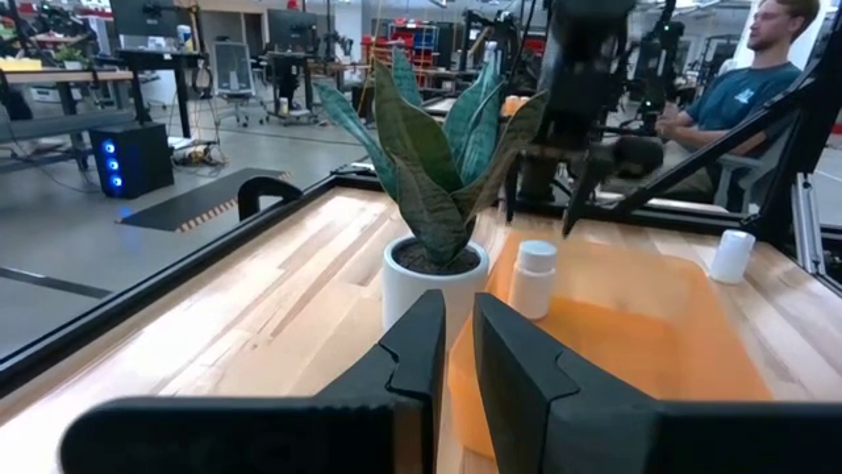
Please estimate how far the bottle at pixel x=534, y=279 lies ahead of the gripper tips along its pointing axis. (Unit: cm) Return JSON. Answer: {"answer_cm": 27.4}
Should the jaws be shifted right to match up with the bottle at pixel x=534, y=279? Return JSON. Answer: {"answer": true}
